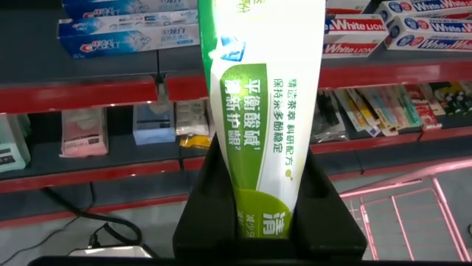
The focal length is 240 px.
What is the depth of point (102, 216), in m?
1.060
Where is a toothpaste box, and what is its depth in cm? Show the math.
Location: (356, 32)
Edges: (355, 15), (355, 56)
Apparent size = 56 - 15 = 41 px
Real size ~ 6.5 cm
Depth = focal length * real size / apparent size = 240 * 6.5 / 41 = 38.0 cm
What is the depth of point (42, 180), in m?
0.698
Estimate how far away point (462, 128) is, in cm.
88.9
